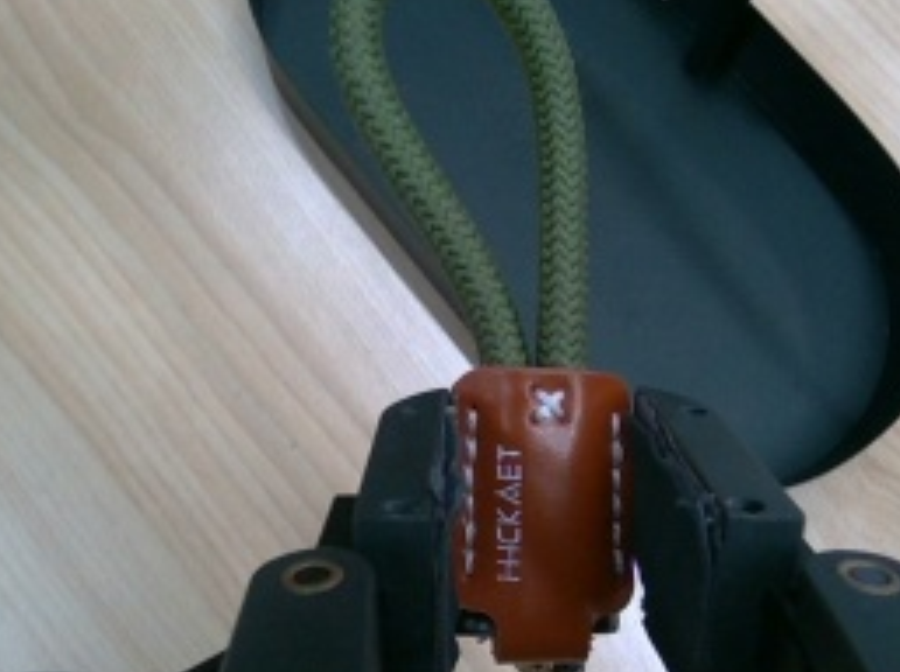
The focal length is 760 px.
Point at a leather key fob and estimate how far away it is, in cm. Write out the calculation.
Position in the image: (537, 516)
Edges: (542, 369), (542, 663)
Apparent size = 663 - 369 = 294 px
Physical size ≈ 3.7 cm
Distance = focal length × physical size / apparent size = 760 × 3.7 / 294 = 9.6 cm
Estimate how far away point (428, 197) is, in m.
0.099
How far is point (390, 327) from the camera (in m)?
0.272
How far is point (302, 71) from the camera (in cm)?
29.1
